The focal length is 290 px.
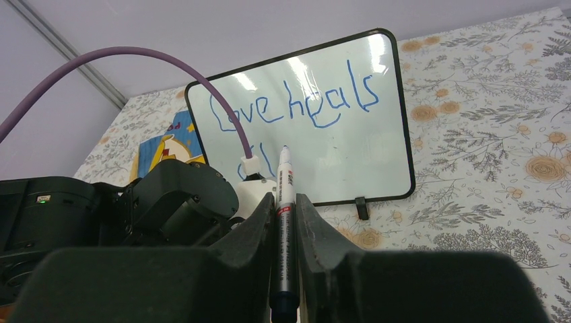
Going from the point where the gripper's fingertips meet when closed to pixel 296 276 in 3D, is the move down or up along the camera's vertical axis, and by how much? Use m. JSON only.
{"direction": "down", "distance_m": 0.019}

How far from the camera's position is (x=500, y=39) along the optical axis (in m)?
0.531

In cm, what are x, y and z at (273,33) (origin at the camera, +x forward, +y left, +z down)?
(68.7, 3.5, -31.1)

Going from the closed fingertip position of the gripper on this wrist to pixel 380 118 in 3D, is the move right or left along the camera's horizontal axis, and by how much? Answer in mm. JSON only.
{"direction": "right", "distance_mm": 113}

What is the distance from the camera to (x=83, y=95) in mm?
855

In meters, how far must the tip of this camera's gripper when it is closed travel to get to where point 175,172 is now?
0.103

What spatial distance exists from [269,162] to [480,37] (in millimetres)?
482

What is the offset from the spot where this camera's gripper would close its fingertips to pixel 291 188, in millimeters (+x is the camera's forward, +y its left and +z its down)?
(3, -2, -6)

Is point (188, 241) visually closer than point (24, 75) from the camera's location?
Yes

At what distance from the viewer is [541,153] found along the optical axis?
381 mm

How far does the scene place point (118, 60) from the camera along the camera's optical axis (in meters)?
0.834

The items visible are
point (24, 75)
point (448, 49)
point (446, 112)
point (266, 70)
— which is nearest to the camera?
point (266, 70)

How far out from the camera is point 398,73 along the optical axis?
13.10 inches

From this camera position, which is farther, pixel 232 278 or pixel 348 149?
pixel 348 149

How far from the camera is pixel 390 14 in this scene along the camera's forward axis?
603 millimetres

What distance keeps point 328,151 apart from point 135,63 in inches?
28.41

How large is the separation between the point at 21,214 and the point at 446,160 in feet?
1.541

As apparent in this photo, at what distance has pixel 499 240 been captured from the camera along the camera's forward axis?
337 mm

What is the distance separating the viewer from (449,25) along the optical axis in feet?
1.967

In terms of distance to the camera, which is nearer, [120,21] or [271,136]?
[271,136]

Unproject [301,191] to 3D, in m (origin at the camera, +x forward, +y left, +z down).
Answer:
(0.422, -0.019, 0.038)

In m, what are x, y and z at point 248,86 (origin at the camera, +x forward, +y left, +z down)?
(0.396, 0.055, -0.107)

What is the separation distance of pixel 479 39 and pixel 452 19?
75mm

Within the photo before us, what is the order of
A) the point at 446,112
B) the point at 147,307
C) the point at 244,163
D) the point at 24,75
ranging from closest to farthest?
1. the point at 147,307
2. the point at 244,163
3. the point at 446,112
4. the point at 24,75

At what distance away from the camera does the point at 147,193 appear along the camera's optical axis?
213 millimetres

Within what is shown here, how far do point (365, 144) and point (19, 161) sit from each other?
0.825m

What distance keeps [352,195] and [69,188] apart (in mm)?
313
